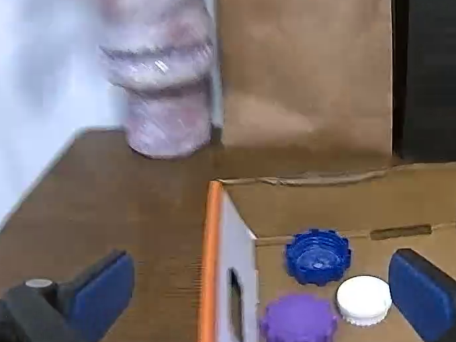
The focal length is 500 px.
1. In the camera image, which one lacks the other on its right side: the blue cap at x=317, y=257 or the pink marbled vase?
the blue cap
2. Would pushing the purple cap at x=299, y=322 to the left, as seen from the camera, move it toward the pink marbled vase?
yes
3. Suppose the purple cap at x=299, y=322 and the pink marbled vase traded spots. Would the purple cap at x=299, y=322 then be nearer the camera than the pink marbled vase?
no
